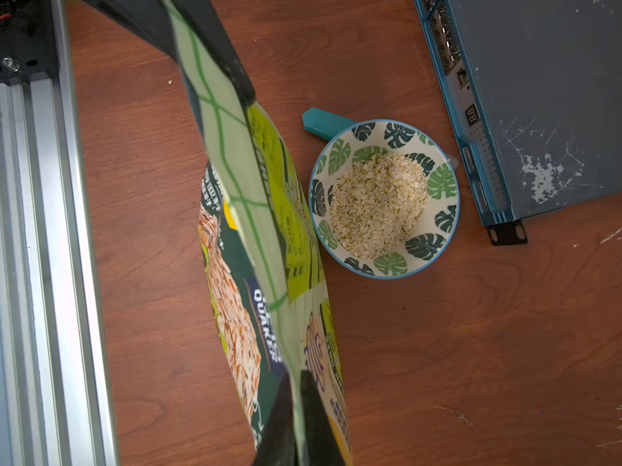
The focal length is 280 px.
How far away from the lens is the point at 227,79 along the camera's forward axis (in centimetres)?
8.0

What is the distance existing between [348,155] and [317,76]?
98 mm

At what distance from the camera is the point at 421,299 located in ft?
0.908

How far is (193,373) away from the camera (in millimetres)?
258

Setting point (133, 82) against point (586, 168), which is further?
point (133, 82)

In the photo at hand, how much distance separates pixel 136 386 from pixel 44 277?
0.134 meters

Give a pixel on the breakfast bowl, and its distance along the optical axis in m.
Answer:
(441, 185), 0.247 m

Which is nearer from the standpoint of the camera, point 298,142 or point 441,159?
point 441,159

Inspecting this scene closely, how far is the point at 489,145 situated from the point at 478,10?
12.1 centimetres

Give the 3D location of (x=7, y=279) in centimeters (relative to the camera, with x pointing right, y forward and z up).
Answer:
(-29.5, 25.5, -4.2)

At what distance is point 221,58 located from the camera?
80 millimetres

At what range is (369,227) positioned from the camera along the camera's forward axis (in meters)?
0.268

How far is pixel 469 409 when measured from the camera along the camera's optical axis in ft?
0.886

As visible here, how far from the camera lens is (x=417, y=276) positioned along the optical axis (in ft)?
0.914

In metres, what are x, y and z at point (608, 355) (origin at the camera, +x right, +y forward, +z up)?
(0.291, 0.284, -0.112)

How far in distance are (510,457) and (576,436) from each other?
6.7 centimetres

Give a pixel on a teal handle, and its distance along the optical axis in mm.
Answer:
(325, 121), 278 mm

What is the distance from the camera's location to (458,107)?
27.9cm

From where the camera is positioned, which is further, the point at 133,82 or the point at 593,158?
the point at 133,82
